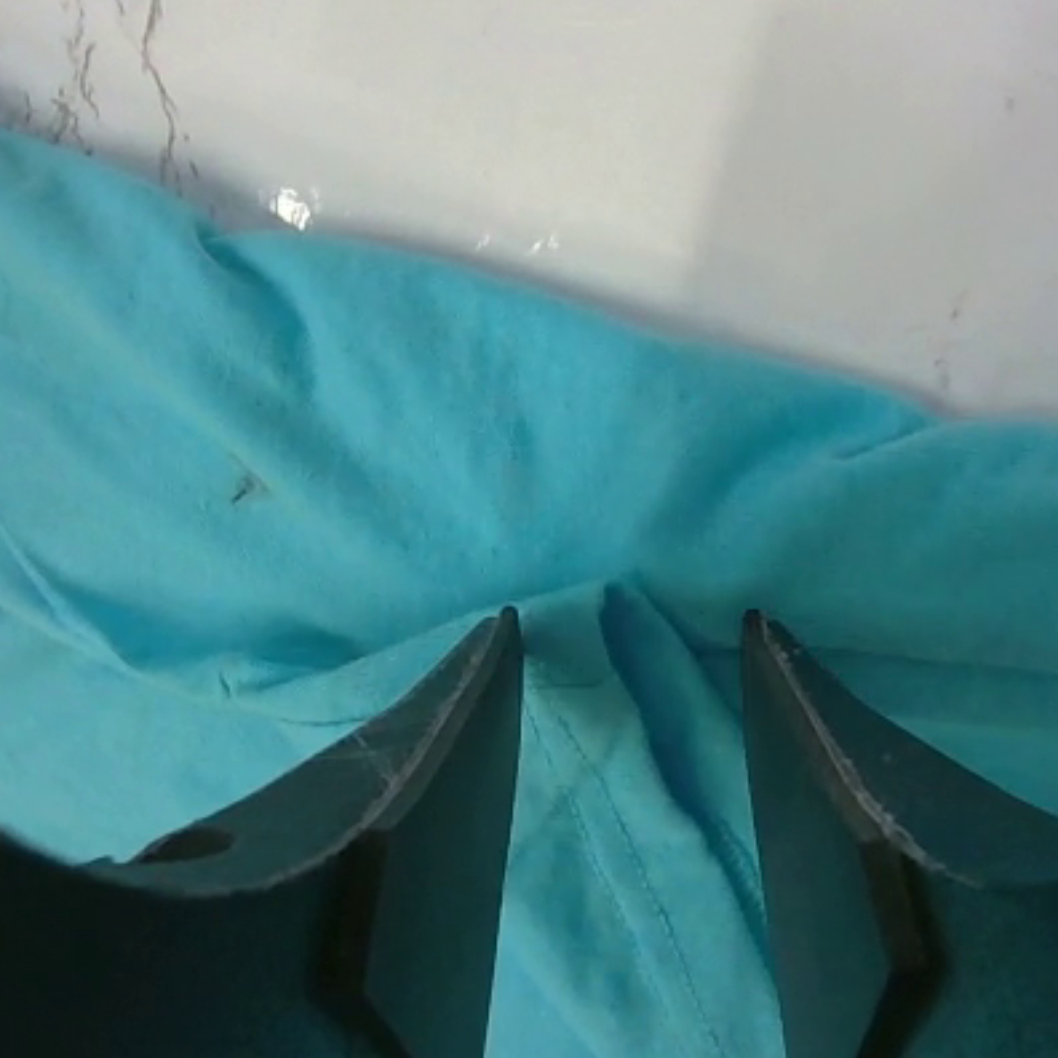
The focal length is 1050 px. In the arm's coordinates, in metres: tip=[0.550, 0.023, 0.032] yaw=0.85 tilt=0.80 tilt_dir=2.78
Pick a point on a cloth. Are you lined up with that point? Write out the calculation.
Cloth: pixel (156, 487)
Going straight down, the gripper lands at: (646, 637)
Offset right in the image ~ -0.097 m
Offset up in the image ~ 0.019 m
Image right, in the arm's axes = (cos(yaw), sin(yaw)) = (cos(0.85), sin(0.85)) = (0.660, 0.751)
Image up, in the arm's axes = (-sin(yaw), cos(yaw)) = (-0.751, 0.660)
Move = offset right * image right + offset up * image up = -0.097 * (0.660, 0.751) + 0.019 * (-0.751, 0.660) = (-0.078, -0.060) m
New position = tip + move = (0.550, 0.023) + (-0.078, -0.060) = (0.472, -0.037) m
Distance to move = sqrt((-0.078)**2 + (-0.060)**2) = 0.098 m
Lined up (within 0.02 m)? 0.098 >= 0.02, so no
